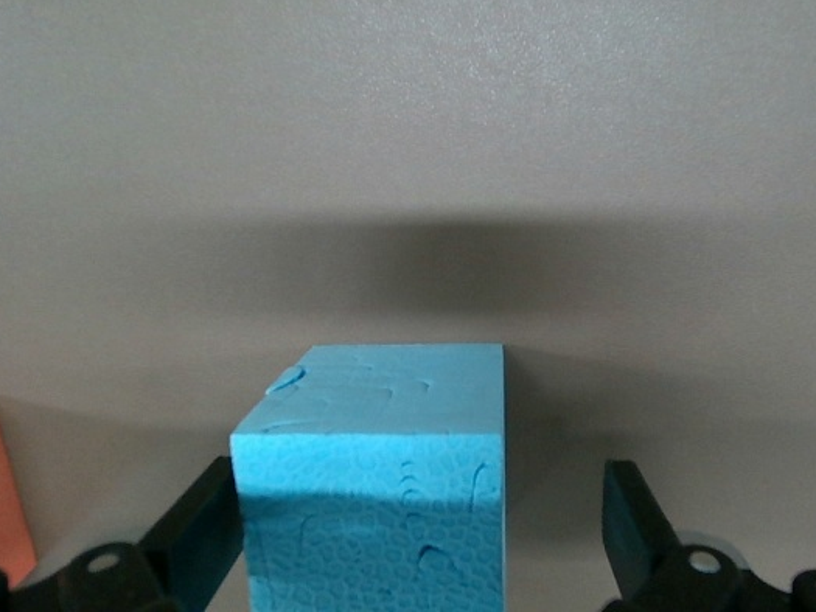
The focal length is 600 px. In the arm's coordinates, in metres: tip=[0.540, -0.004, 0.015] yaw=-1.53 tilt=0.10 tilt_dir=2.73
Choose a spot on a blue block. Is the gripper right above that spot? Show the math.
Blue block: pixel (370, 452)
Going straight down, the gripper lands at: (428, 473)
Offset right in the picture ≈ -0.008 m
Offset up in the picture ≈ 0.024 m
Picture right, in the arm's axes = (cos(yaw), sin(yaw)) = (cos(-1.53), sin(-1.53)) = (0.041, -0.999)
Picture up, in the arm's axes = (-sin(yaw), cos(yaw)) = (0.999, 0.041)
Move = offset right * picture right + offset up * picture up = -0.008 * (0.041, -0.999) + 0.024 * (0.999, 0.041) = (0.024, 0.009) m
New position = tip + move = (0.540, -0.004) + (0.024, 0.009) = (0.564, 0.005) m
Length of the move = sqrt(0.024^2 + 0.009^2) = 0.026 m
Lined up (within 0.02 m)? 0.026 >= 0.02, so no
